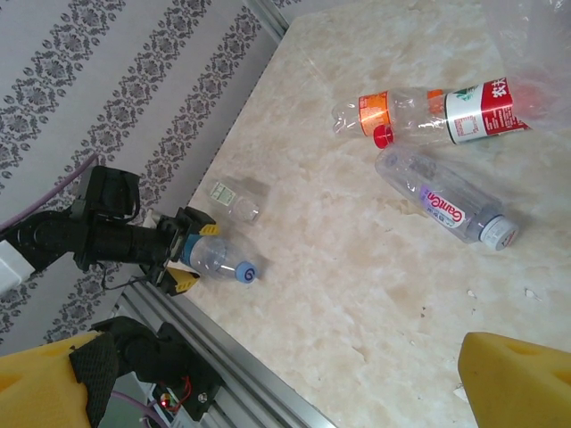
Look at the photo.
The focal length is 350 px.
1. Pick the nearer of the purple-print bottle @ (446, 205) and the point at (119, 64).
purple-print bottle @ (446, 205)
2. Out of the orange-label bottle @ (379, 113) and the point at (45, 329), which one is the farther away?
point at (45, 329)
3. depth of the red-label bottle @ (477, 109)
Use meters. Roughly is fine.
0.38
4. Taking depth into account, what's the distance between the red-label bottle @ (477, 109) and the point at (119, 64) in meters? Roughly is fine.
0.66
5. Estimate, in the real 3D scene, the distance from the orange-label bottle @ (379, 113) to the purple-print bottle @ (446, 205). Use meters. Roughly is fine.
0.18
